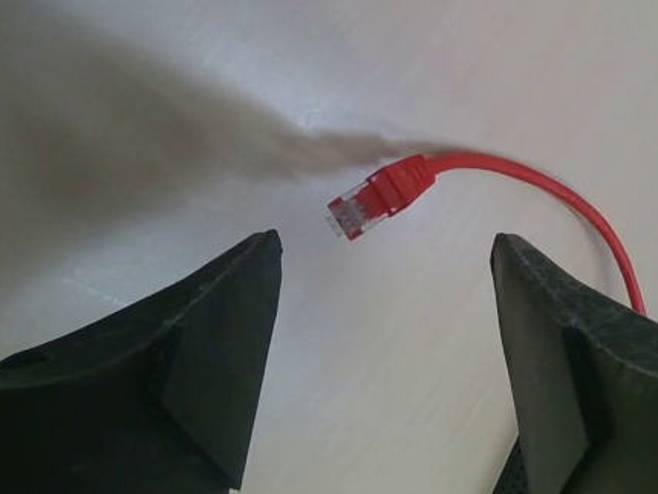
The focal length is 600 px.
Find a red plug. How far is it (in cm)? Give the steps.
Location: (390, 191)
Opposite edges: (369, 178), (394, 215)
Apparent size = √((394 - 369)² + (215 - 178)²) = 45 px
Physical size ≈ 1.2 cm
Depth = focal length × physical size / apparent size = 600 × 1.2 / 45 = 16.0 cm
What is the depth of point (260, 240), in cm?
13.7
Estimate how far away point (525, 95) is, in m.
0.224
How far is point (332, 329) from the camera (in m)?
0.202
